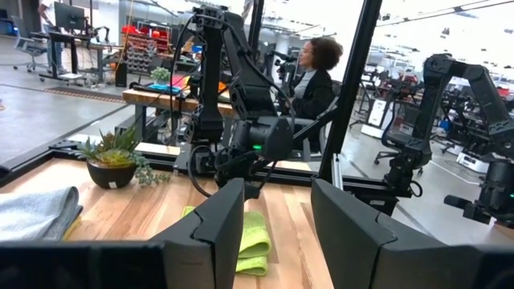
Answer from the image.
In the camera picture, the vertical way to aim at the green towel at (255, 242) is down.
The lateral offset of the green towel from the gripper fingertips is 0.016 m left.
